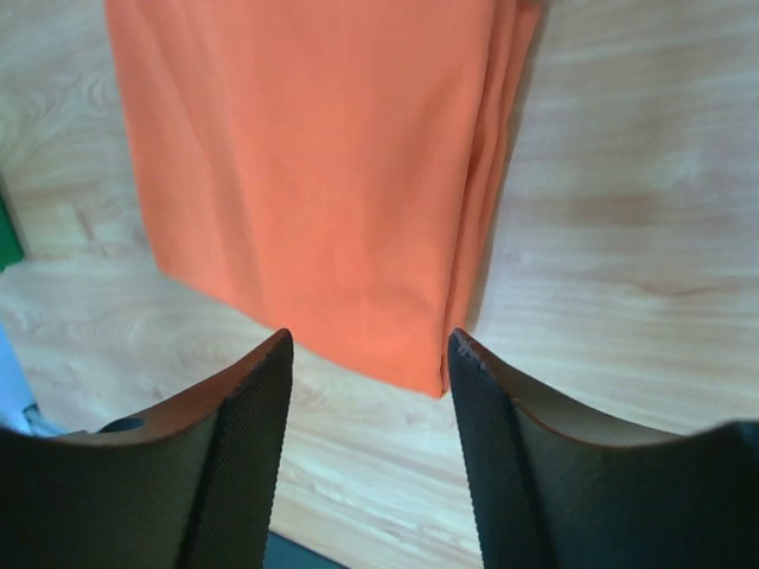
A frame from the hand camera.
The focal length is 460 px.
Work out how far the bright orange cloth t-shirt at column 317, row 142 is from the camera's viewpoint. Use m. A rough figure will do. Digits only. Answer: 0.21
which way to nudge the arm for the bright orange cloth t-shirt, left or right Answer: left
